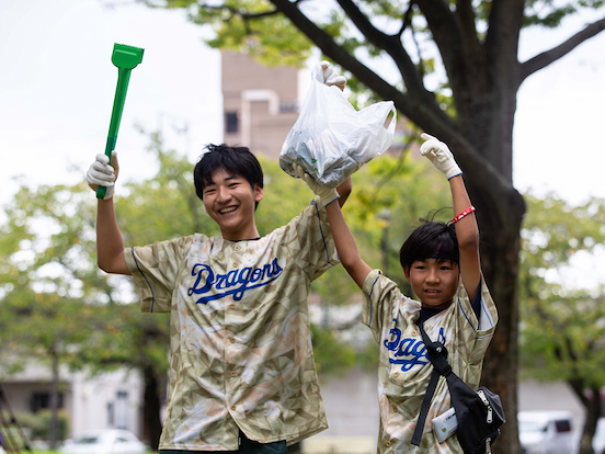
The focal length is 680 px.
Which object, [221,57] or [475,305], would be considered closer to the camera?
[475,305]

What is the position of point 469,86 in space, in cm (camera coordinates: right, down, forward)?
(122, -103, 496)

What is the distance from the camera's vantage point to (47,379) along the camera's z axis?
27.2 meters

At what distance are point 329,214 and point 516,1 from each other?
10.4ft

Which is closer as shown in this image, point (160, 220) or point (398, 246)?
point (160, 220)

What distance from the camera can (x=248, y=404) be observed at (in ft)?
8.65

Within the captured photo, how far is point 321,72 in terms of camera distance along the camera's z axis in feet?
9.30

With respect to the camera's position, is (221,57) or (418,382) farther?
(221,57)

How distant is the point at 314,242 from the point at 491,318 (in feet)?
2.53

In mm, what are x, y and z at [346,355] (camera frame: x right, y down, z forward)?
(977, 2834, 14983)

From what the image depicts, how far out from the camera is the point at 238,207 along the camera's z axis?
2.84 metres

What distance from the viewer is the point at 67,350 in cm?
1488

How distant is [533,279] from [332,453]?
5838 mm

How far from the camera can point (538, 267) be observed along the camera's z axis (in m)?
14.3

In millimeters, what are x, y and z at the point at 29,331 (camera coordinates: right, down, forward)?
(-5516, 2112, 13796)

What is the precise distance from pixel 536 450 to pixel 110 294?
15541 millimetres

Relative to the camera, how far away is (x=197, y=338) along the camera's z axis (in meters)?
2.75

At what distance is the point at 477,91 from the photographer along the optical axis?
494 centimetres

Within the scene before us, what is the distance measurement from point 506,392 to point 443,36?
2.61m

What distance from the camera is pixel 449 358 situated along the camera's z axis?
2.54 m

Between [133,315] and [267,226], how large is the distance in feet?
11.1

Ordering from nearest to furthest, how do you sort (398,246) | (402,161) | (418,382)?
(418,382), (402,161), (398,246)

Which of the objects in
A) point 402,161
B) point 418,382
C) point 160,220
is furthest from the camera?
point 160,220
